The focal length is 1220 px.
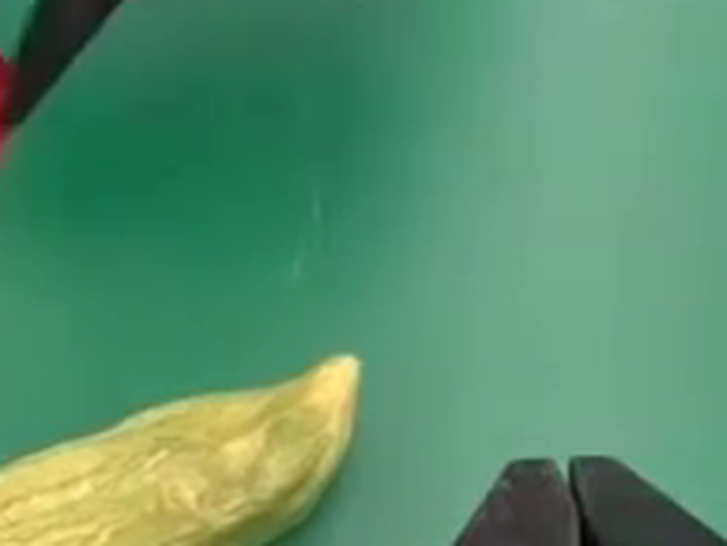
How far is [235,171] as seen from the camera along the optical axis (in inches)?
14.91

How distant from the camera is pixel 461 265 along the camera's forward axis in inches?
14.37

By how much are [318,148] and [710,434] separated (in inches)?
5.75

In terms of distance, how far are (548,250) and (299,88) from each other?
0.311ft

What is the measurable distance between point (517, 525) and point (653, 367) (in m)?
0.27

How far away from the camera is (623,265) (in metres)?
0.36

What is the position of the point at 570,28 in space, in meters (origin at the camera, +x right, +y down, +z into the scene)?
(0.068, -0.080, 0.401)

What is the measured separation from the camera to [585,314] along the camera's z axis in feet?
1.17

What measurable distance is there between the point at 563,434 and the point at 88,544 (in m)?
0.13

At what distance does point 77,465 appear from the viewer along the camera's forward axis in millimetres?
299

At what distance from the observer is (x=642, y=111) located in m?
0.39

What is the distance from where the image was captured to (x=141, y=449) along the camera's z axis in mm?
299

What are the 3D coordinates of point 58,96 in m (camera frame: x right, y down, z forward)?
(-0.095, -0.055, 0.391)

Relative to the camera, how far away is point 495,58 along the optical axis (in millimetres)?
396

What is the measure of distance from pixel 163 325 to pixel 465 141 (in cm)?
10.9

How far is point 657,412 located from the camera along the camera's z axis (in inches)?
13.60

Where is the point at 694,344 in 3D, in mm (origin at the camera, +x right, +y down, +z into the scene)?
(98, 21, 354)
